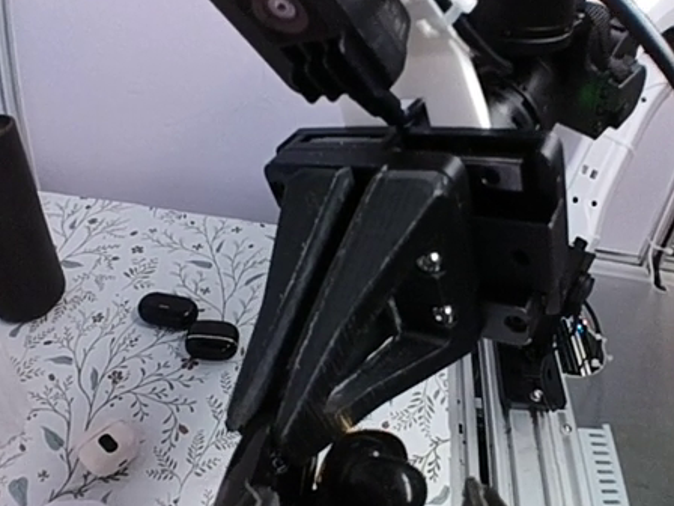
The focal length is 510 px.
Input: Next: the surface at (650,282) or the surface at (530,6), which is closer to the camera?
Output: The surface at (530,6)
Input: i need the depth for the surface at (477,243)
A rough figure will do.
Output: 15 cm
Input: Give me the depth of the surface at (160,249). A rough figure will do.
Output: 63 cm
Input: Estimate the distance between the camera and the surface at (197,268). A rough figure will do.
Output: 61 cm
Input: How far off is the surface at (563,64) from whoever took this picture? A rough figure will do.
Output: 21 cm
